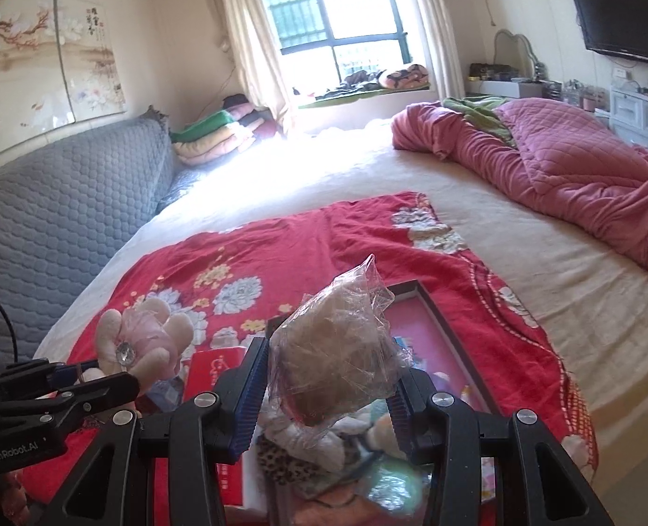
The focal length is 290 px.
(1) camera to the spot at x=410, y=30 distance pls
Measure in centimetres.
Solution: about 246.6 cm
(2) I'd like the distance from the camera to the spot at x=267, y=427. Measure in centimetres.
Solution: about 22.6 cm
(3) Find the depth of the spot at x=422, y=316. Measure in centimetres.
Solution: about 37.2 cm
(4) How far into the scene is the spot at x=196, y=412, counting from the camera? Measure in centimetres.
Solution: about 7.0 cm
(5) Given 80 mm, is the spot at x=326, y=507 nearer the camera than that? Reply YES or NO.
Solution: NO
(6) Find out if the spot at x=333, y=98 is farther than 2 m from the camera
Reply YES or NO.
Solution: YES
